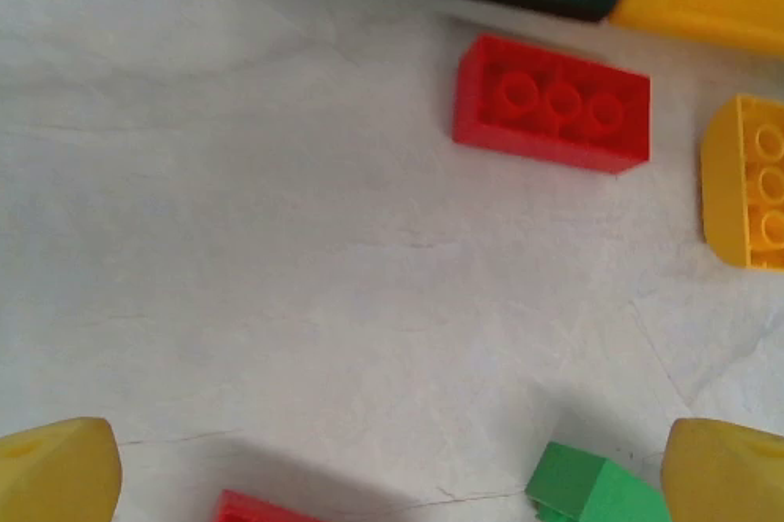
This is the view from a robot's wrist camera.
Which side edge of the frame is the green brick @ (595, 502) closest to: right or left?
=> right
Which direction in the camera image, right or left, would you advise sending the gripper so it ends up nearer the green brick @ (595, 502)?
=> right
